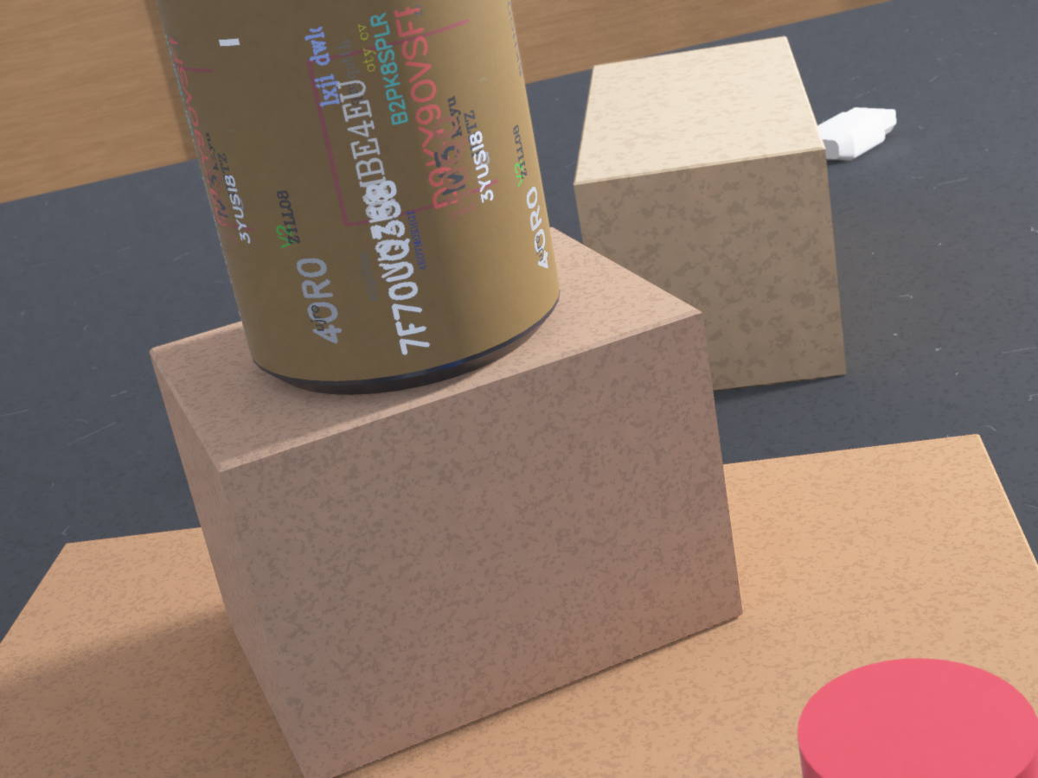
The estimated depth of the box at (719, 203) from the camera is 51.9 cm.
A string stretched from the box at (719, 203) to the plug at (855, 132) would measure 26.6 cm.
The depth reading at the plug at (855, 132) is 75.8 cm.
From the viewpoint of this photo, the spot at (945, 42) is 94.2 cm away.
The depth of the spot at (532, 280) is 30.1 cm.
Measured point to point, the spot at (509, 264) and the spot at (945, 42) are 72.5 cm apart.
